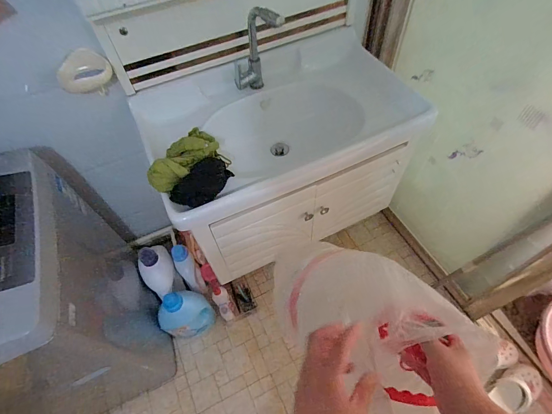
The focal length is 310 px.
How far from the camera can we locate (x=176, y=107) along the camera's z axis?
98.6 centimetres

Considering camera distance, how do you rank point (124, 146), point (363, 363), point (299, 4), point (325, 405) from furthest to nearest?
point (124, 146), point (299, 4), point (363, 363), point (325, 405)

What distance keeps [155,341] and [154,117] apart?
33.46 inches

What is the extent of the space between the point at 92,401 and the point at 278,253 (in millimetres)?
865

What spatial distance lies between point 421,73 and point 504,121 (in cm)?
30.8

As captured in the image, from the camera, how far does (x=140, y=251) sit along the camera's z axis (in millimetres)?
1176

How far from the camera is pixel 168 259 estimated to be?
4.039 feet

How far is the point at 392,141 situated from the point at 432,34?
1.108ft

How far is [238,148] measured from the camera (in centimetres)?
105.7

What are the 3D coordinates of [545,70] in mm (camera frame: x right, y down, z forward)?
(621, -314, 726)

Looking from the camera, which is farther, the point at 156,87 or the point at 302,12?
the point at 302,12

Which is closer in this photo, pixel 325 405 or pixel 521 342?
pixel 325 405

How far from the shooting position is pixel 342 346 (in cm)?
33.1

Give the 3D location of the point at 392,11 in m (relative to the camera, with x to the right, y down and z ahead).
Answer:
(0.385, -0.646, 1.039)

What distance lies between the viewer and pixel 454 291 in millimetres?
1272

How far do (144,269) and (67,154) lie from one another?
47.6cm

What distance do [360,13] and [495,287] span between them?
1.07 metres

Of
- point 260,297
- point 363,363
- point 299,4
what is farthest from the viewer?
point 260,297

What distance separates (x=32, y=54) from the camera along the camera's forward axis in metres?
0.85

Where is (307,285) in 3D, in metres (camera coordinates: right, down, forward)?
(0.057, 0.146, 0.581)

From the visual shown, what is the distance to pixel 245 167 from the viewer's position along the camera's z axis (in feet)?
3.51

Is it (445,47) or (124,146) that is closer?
(445,47)

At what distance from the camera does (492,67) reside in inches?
33.07
